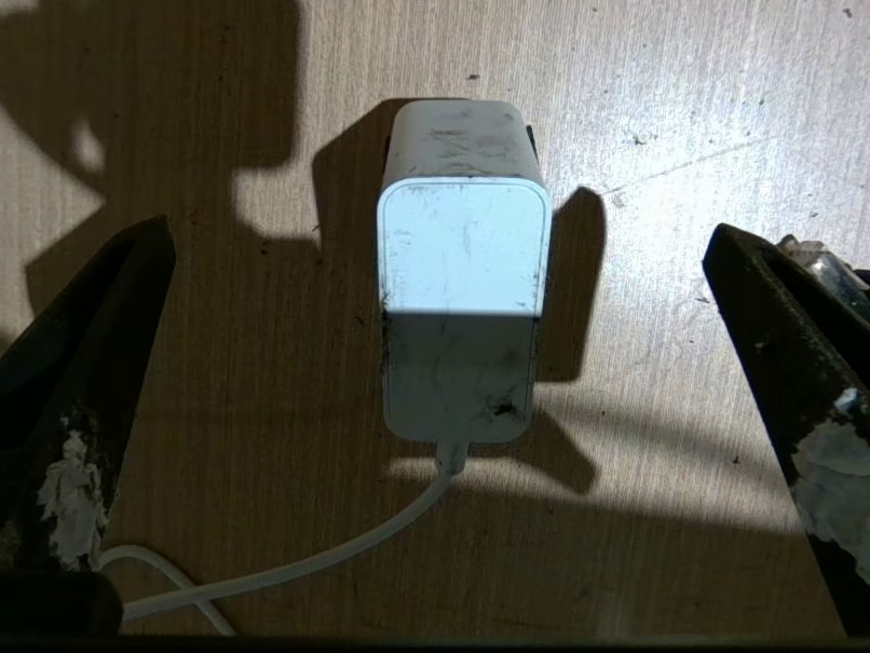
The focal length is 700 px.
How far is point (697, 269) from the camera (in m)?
0.168
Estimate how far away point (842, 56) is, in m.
0.156
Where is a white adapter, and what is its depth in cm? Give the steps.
Location: (464, 214)
Edges: (378, 273), (545, 273)
Size in pixels = 545 - 378 = 167 px
Real size ≈ 2.8 cm
Distance from the camera = focal length · real size / size in pixels = 700 · 2.8 / 167 = 11.7 cm
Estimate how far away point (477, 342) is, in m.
0.122
